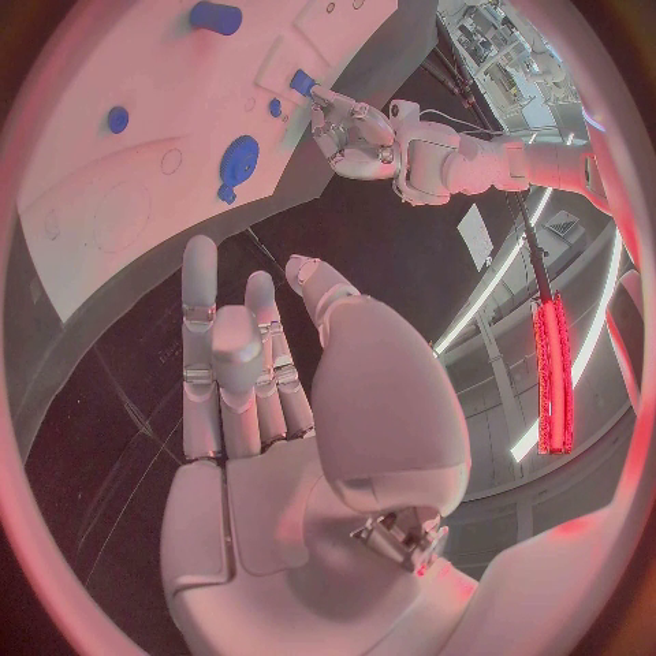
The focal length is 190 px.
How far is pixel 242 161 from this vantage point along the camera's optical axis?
183 mm

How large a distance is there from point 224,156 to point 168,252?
126mm

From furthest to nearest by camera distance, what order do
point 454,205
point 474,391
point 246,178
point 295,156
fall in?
point 474,391 → point 454,205 → point 295,156 → point 246,178

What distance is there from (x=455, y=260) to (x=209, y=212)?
124.0 centimetres

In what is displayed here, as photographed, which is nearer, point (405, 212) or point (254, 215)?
point (254, 215)

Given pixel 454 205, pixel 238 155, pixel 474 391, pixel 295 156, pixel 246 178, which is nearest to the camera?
pixel 238 155

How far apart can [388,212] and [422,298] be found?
45.4 centimetres

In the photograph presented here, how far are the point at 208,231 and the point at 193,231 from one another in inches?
1.35

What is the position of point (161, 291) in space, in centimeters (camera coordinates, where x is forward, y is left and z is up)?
(60.0, 67.5, 12.3)

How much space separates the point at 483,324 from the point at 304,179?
9.581 feet

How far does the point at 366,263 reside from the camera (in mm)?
998

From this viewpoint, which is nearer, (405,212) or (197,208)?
(197,208)

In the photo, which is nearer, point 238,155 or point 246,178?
point 238,155

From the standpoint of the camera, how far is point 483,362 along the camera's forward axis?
2.062 m

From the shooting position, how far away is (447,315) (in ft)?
3.344

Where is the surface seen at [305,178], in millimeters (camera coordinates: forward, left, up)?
(451, 45, 336)

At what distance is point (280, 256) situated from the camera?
1021mm

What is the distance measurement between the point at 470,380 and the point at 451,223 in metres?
2.245

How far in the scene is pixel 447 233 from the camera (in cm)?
90.1

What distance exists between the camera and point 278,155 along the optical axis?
0.875 feet

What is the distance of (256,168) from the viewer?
0.246 meters

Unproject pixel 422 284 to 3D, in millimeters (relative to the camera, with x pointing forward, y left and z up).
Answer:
(993, -608, 206)

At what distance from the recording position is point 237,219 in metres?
0.311
